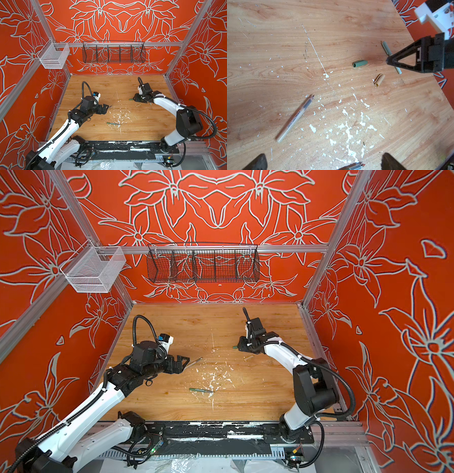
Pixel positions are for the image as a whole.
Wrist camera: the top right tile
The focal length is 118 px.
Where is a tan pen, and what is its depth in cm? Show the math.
Pixel: (293, 121)
Endpoints: (277, 141), (313, 95)
Size in the image = √((313 − 277)² + (141 − 95)²) = 58 px
Real size ≈ 12.4 cm
Depth = focal length × real size ÷ size in the image = 118 × 12.4 ÷ 58 = 25.2 cm
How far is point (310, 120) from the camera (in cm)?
27.7
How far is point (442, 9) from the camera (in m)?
0.229
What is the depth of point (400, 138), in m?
0.353
